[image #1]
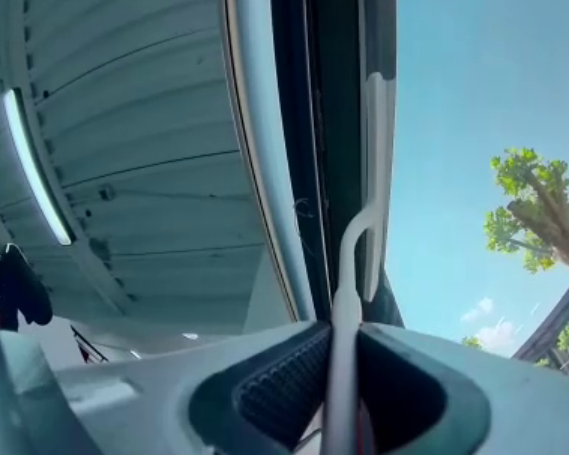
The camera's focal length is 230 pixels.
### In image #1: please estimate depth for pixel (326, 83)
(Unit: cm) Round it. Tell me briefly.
23 centimeters from the camera.

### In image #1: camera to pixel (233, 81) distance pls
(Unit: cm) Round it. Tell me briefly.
Roughly 22 centimeters from the viewpoint.

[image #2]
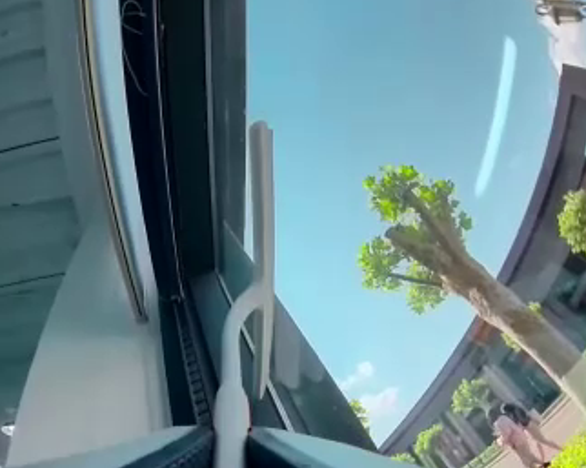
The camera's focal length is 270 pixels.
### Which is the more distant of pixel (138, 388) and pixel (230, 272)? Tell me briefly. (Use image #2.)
Pixel (230, 272) is the more distant one.

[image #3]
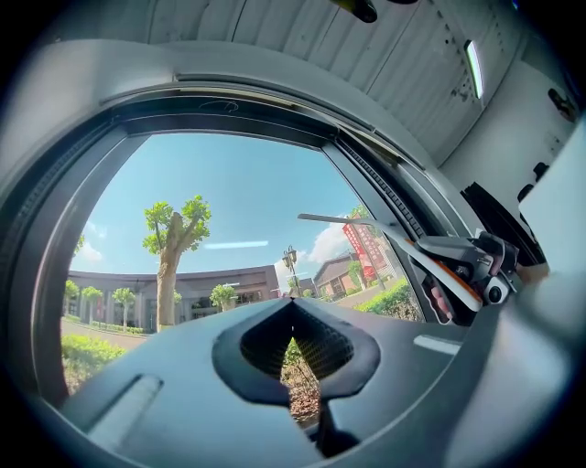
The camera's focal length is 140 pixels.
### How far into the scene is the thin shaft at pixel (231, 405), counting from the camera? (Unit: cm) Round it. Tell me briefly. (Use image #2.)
It's roughly 10 centimeters from the lens.

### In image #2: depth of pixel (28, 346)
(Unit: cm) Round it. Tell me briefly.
Close to 111 centimeters.

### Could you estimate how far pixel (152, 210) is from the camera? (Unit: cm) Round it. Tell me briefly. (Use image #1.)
It's 162 centimeters away.

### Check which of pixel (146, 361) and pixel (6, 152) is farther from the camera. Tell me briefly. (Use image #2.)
Farther: pixel (6, 152)

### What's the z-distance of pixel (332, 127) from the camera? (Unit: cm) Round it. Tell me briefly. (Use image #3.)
It's roughly 44 centimeters from the lens.

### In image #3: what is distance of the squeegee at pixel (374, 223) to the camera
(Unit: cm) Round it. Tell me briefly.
20 centimeters, roughly.

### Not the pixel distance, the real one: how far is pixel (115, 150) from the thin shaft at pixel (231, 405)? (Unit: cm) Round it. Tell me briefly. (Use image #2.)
Roughly 32 centimeters.

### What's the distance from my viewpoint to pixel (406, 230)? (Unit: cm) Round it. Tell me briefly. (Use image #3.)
Pixel (406, 230) sits about 26 centimeters away.

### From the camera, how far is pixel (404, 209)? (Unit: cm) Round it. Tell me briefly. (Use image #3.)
It's 27 centimeters away.

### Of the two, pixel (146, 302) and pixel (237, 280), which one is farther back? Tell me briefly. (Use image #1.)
The farther one is pixel (146, 302).

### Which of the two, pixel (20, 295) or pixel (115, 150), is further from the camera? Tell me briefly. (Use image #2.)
The more distant is pixel (20, 295).

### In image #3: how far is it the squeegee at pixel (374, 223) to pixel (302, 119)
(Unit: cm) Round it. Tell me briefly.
My estimate is 42 centimeters.

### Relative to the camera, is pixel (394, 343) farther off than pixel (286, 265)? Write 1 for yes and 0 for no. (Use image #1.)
0

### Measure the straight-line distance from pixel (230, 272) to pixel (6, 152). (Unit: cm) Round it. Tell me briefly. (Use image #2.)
The distance is about 128 centimeters.

